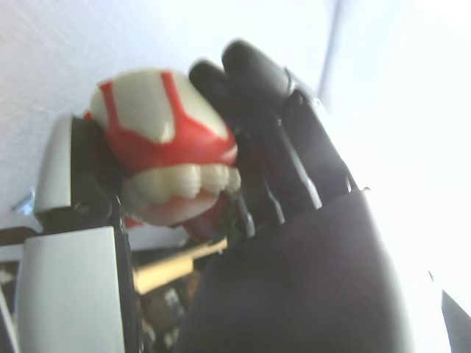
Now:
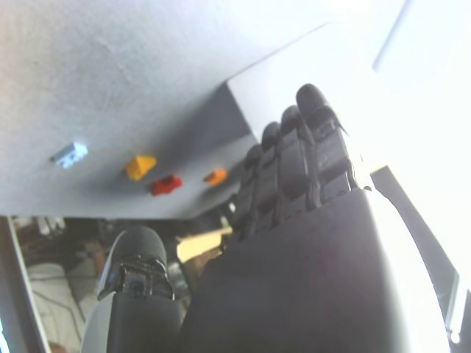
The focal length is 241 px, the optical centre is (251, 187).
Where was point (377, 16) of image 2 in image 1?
[305, 49]
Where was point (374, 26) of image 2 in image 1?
[306, 57]
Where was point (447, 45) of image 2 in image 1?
[372, 68]
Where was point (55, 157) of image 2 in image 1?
[16, 206]
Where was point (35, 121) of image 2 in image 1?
out of view
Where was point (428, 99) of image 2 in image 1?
[369, 115]
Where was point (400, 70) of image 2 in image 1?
[340, 91]
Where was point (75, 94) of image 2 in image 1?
[24, 151]
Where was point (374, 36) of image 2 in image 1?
[309, 65]
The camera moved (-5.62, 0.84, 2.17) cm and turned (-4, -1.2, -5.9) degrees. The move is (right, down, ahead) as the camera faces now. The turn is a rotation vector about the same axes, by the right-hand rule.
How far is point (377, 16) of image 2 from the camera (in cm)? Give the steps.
Same point in image 1: (305, 49)
Lens distortion: small
With the camera's turn undone = (305, 49) rotated by (4, 1.2, 5.9) degrees = (328, 32)
Disparity in x = 328 − 377 = -49 px
Pixels from centre = 328 − 251 = 77 px
Depth = (focal length × move right − pixels from centre × move ahead) / disparity = (241 × (-5.62) − 77 × 2.17) / (-49) = (-1354.42 − 167.09) / (-49) = -1521.51 / (-49) = 31.1 cm
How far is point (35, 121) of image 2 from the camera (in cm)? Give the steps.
Same point in image 1: out of view, so can't triangulate
Depth ≈ 21.3 cm
